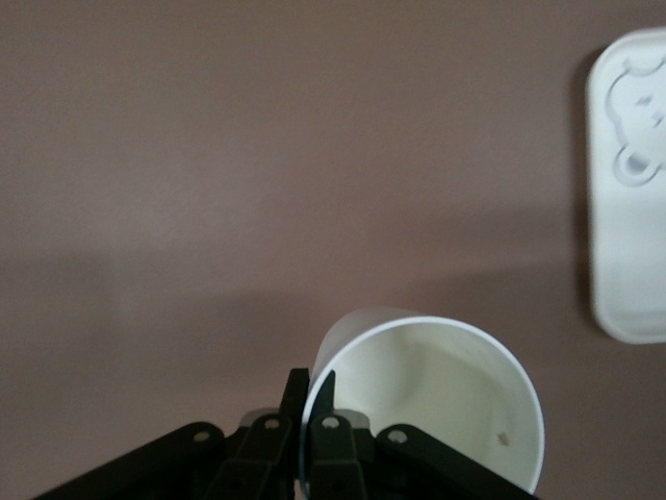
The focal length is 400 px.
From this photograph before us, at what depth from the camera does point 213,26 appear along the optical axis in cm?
30.5

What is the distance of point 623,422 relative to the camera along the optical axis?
31.8 centimetres

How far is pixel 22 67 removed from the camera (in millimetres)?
316

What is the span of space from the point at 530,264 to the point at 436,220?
8.0cm

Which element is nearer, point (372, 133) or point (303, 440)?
point (303, 440)

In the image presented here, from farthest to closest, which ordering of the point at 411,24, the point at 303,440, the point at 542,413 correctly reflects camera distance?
the point at 542,413, the point at 411,24, the point at 303,440

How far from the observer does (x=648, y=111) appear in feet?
0.957

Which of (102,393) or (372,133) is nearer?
(372,133)

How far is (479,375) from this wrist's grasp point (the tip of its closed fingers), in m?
0.070

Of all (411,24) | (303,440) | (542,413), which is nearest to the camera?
(303,440)

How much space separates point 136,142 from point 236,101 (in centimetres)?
8.6

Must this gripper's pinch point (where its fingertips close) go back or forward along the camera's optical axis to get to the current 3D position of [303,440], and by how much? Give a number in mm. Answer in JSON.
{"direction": "back", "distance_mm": 38}

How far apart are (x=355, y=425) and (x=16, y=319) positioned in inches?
13.71

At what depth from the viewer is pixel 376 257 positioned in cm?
31.5

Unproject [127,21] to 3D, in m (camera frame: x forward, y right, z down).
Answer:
(0.308, -0.161, -0.179)

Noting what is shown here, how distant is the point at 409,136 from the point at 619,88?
15.5 cm

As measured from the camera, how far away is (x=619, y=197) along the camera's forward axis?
29.8 centimetres

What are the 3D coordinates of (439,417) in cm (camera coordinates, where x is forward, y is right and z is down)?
(18.7, 4.8, 7.5)

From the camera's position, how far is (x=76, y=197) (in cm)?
32.4

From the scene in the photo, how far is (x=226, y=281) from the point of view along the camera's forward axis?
324 mm

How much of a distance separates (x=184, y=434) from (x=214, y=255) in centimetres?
22.4

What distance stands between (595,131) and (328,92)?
20.0 cm

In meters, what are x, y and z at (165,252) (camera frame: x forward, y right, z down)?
(0.324, -0.137, -0.002)

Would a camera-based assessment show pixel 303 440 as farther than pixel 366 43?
No

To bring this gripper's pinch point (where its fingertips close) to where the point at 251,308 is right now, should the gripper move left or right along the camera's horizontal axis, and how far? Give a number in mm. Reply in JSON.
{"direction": "left", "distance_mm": 58}

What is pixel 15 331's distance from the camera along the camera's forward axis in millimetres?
338

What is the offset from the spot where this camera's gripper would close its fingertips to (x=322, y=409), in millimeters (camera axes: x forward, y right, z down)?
(-34, 6, -12)
